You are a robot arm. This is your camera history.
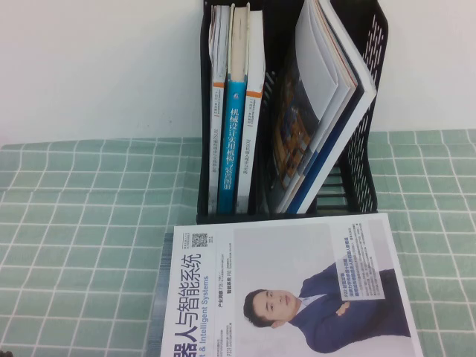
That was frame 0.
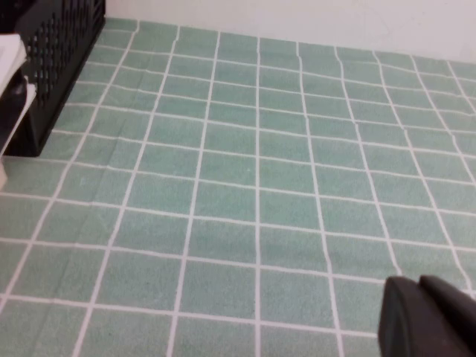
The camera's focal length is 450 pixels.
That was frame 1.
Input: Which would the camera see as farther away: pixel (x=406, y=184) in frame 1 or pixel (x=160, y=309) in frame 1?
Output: Pixel (x=406, y=184) in frame 1.
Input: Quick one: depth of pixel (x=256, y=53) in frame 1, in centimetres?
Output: 51.4 centimetres.
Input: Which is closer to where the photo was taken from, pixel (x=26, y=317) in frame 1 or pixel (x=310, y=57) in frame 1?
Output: Pixel (x=26, y=317) in frame 1.
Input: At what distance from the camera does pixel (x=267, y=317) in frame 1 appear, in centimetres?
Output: 27.0 centimetres.
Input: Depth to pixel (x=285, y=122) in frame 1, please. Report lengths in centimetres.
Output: 42.3 centimetres.
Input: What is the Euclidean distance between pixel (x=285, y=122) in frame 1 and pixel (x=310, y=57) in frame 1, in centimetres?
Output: 14.1 centimetres.
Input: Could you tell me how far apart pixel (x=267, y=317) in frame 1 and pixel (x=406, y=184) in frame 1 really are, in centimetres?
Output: 18.5 centimetres.
